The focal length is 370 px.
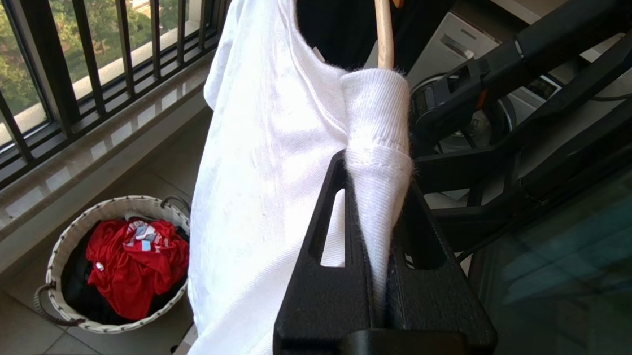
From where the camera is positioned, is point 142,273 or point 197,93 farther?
point 197,93

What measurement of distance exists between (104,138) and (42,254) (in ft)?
1.386

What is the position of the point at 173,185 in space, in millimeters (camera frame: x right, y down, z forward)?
(-577, 31, 1507)

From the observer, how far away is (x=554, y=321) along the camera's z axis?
4.841ft

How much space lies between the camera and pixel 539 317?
1.538 meters

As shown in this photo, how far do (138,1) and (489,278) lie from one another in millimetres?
1873

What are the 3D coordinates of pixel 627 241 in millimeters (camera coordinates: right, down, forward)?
(1229, 252, 1374)

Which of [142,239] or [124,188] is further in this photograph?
[124,188]

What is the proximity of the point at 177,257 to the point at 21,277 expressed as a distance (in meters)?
0.564

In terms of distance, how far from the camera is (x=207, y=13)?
150.9 cm

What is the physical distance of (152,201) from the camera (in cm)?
111.8

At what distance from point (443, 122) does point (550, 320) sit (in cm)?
136.2

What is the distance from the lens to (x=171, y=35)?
143.4 cm

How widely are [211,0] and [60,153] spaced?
0.811 m

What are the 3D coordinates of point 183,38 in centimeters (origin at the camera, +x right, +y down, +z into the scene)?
(-51.3, -54.1, 143.6)

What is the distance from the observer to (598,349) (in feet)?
4.185

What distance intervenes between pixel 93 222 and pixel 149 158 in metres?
0.495

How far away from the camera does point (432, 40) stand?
1462mm

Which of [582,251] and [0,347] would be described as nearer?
[0,347]

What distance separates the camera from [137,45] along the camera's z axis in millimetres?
1321

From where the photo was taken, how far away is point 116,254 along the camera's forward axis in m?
0.998
